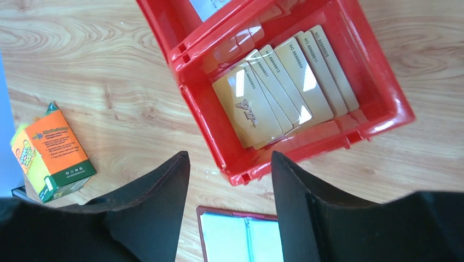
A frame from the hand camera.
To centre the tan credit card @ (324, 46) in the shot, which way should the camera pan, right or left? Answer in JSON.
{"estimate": "right"}
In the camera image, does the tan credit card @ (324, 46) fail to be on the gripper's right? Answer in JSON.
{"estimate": "no"}
